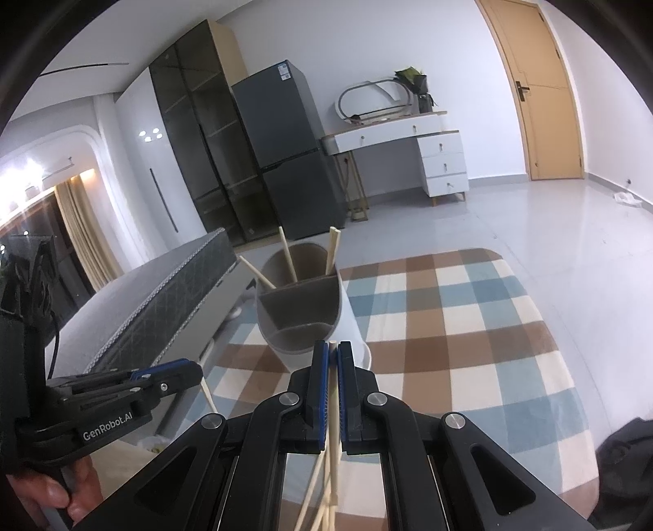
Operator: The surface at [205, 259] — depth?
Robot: 101.2 cm.
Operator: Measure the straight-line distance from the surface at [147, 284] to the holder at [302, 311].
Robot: 90.6 cm.
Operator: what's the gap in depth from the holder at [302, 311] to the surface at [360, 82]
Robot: 132.0 cm.
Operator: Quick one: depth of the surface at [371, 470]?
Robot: 21.1 cm.
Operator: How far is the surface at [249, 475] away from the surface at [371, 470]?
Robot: 23.7 cm.
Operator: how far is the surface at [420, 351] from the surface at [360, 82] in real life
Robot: 221.8 cm.
